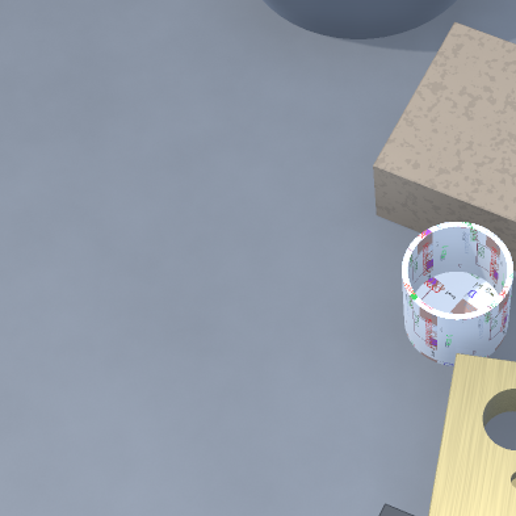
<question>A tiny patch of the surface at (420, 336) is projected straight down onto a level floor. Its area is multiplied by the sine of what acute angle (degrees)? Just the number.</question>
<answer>0</answer>
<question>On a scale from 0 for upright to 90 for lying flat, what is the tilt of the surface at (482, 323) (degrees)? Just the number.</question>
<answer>0</answer>
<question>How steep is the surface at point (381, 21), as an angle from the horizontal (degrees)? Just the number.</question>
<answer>79</answer>
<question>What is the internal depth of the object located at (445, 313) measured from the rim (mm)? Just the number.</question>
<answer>46</answer>
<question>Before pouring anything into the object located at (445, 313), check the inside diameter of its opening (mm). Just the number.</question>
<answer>49</answer>
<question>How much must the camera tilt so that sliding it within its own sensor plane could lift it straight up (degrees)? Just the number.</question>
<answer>60</answer>
